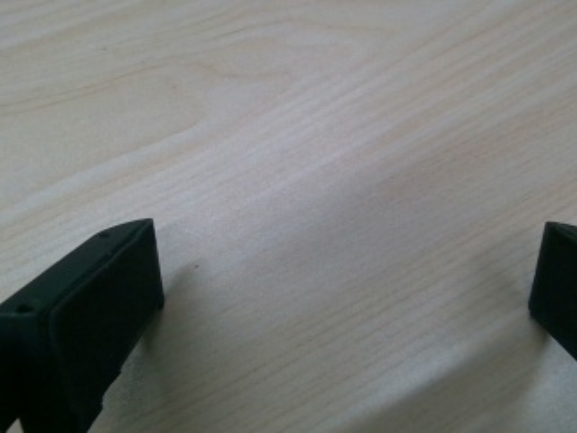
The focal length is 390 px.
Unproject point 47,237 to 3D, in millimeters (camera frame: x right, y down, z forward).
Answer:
(-66, 6, 110)

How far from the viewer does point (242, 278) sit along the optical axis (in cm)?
10.2

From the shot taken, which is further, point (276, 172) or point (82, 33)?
point (82, 33)

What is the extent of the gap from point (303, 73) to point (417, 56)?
38 mm

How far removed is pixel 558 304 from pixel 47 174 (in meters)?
0.136

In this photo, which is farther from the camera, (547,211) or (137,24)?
(137,24)

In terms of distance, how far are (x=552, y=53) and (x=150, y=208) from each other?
0.447 feet

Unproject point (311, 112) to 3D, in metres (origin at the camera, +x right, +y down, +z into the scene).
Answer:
(0.007, -0.032, 0.120)

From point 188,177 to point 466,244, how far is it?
79 mm

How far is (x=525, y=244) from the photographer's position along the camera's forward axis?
0.100 metres

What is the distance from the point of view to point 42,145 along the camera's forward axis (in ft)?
0.400

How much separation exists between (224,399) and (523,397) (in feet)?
0.228

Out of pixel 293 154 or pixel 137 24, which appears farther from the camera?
pixel 137 24

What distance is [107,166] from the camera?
0.386ft

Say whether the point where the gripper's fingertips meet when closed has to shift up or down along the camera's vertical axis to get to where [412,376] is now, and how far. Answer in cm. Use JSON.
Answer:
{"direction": "down", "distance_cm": 3.0}

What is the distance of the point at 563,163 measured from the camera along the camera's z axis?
0.354ft

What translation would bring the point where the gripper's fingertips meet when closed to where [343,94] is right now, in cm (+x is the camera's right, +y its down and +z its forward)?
(0.1, -4.6, 0.9)

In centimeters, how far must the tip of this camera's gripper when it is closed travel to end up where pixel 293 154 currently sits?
3.0

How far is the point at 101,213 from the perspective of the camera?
11.2 cm

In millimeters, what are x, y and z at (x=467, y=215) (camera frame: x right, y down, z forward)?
(49, 0, 104)

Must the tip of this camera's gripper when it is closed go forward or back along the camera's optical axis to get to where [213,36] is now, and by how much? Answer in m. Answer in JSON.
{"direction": "forward", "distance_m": 0.022}

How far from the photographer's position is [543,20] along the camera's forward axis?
129 millimetres

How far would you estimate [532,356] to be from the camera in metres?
0.090

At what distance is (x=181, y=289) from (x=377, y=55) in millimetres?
95

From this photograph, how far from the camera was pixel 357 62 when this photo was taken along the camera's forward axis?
0.415ft
